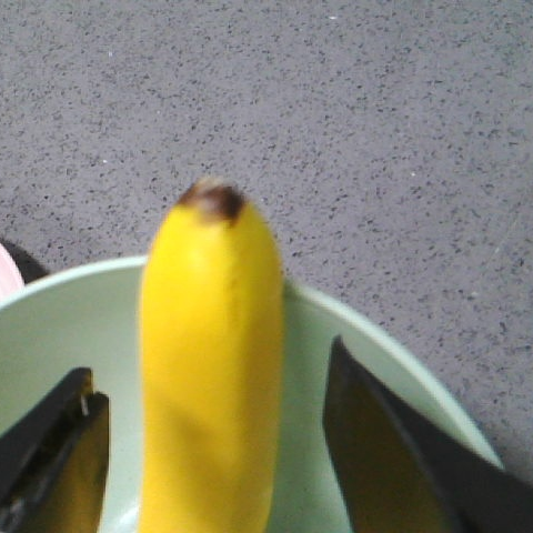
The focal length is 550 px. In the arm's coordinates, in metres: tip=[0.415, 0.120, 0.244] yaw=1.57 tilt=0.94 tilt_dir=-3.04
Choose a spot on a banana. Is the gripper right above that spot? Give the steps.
Banana: pixel (211, 330)
Going straight down, the gripper lands at: (235, 444)
Offset right in the image ≈ -0.001 m
Offset up in the image ≈ 0.020 m
Image right, in the arm's axes = (cos(yaw), sin(yaw)) = (cos(1.57), sin(1.57)) = (0.001, 1.000)
Image up, in the arm's axes = (-sin(yaw), cos(yaw)) = (-1.000, 0.001)
Move = offset right * image right + offset up * image up = -0.001 * (0.001, 1.000) + 0.020 * (-1.000, 0.001) = (-0.020, -0.001) m
Goal = tip + move = (0.415, 0.120) + (-0.020, -0.001) = (0.395, 0.119) m
Distance to move = sqrt((-0.020)^2 + (-0.001)^2) = 0.02002 m
Lined up (within 0.02 m)? 0.02002 >= 0.02, so no
